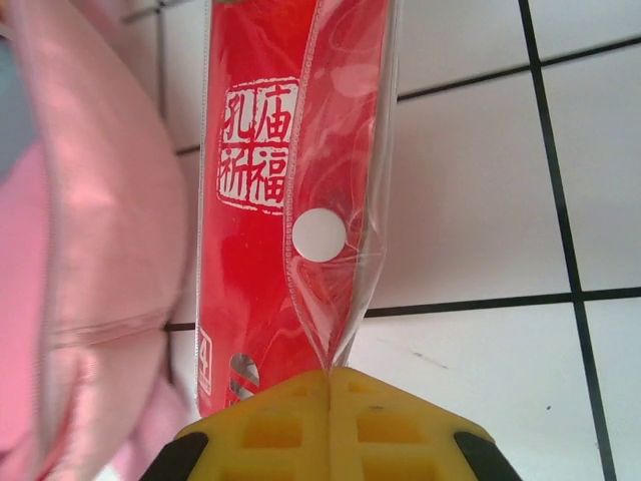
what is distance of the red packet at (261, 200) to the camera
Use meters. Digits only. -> 0.100
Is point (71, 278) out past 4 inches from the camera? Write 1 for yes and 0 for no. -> 1
